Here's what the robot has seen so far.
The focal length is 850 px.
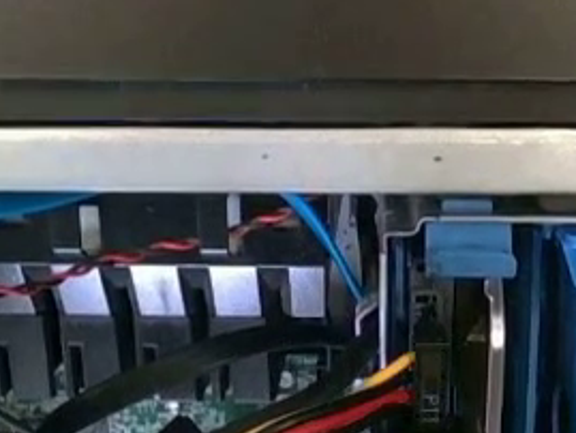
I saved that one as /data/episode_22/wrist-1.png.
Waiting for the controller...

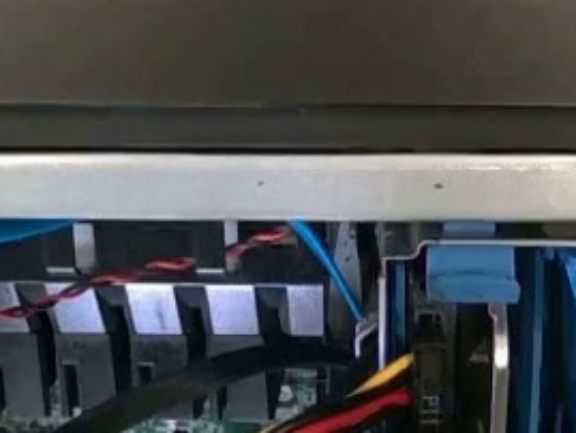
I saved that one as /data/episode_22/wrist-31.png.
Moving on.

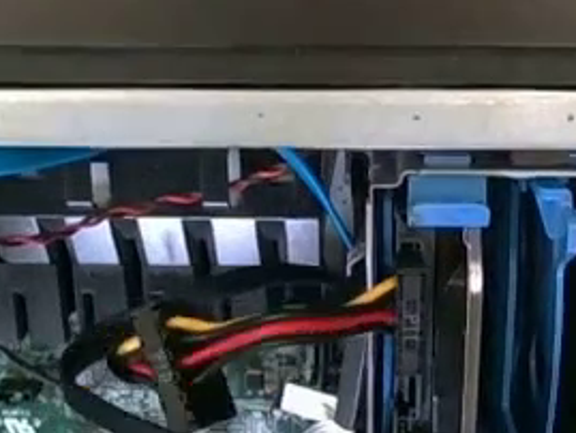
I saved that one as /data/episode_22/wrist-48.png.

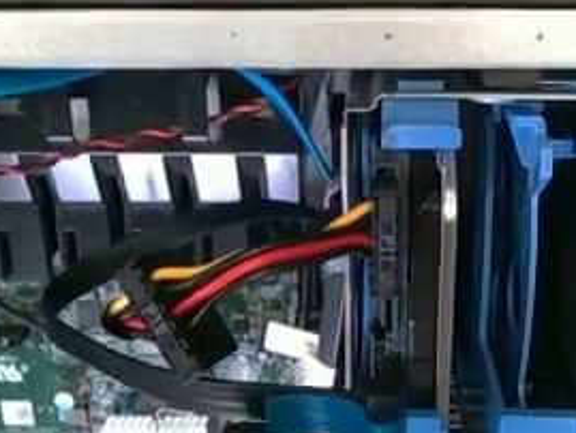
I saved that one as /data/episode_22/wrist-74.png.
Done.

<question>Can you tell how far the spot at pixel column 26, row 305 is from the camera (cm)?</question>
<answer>35.6 cm.</answer>
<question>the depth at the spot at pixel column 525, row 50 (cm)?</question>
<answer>15.4 cm.</answer>
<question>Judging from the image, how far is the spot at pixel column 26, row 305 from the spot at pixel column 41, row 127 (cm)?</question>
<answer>13.8 cm.</answer>
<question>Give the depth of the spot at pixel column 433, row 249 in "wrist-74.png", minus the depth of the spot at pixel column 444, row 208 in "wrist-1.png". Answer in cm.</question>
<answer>3.0 cm.</answer>
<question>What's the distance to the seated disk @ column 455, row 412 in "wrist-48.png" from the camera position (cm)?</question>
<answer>19.1 cm.</answer>
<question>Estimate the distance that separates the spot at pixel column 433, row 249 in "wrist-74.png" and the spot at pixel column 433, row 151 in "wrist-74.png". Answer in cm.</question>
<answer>2.4 cm.</answer>
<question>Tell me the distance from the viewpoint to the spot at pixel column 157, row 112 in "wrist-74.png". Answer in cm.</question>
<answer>23.1 cm.</answer>
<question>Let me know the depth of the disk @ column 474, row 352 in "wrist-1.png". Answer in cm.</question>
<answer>16.7 cm.</answer>
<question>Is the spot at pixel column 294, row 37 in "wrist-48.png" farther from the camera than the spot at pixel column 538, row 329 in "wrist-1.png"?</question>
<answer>No.</answer>
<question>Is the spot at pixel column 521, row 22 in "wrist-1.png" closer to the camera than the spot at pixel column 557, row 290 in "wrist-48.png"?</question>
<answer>Yes.</answer>
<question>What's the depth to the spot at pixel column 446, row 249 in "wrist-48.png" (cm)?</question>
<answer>18.1 cm.</answer>
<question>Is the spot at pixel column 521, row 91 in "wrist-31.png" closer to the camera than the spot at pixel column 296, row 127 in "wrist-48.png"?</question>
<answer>Yes.</answer>
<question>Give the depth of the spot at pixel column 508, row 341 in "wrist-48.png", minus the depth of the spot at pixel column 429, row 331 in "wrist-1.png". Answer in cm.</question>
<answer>5.7 cm.</answer>
